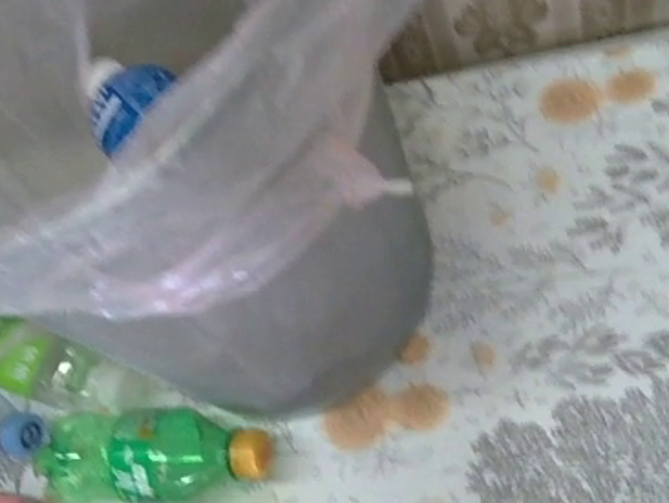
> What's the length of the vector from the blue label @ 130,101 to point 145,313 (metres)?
roughly 0.160m
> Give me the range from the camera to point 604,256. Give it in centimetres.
It's roughly 45.4cm from the lens.
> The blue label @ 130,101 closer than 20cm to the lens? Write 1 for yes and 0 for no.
0
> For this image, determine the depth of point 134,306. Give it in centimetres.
I'd say 27.2cm.
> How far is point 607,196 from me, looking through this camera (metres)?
Around 0.472m.
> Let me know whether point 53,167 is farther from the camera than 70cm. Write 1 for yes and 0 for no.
0
